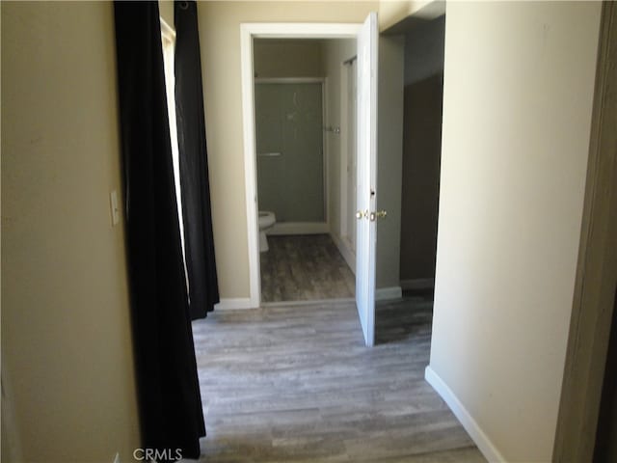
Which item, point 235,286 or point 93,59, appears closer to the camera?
point 93,59

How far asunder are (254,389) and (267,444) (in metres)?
0.48

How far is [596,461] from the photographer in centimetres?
154

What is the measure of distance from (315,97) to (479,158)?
13.6 feet

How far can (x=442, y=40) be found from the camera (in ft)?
12.5

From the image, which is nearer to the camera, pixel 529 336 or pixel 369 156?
pixel 529 336

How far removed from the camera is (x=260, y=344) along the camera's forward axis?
3.18 metres

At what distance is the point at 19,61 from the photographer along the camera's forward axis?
1059mm

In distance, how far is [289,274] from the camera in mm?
4609

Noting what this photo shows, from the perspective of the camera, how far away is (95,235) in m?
1.49

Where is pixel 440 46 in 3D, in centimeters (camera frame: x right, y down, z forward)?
(106, -148, 382)

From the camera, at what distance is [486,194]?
204 cm

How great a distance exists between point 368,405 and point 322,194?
3958 millimetres

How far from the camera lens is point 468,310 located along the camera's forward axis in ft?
7.38

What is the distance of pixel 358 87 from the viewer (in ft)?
10.8

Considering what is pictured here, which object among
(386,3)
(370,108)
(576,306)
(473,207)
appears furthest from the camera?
(386,3)

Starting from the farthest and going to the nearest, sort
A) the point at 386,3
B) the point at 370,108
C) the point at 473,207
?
the point at 386,3
the point at 370,108
the point at 473,207

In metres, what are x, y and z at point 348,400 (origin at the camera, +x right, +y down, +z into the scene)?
(0.21, 0.90, 2.52)

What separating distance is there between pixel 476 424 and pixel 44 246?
1948 millimetres

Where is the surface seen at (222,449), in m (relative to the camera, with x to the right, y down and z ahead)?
(-0.39, 0.99, 2.16)

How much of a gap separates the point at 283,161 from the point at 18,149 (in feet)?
16.6

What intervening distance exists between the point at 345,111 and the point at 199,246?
2330mm

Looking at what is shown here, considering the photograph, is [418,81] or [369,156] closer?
[369,156]
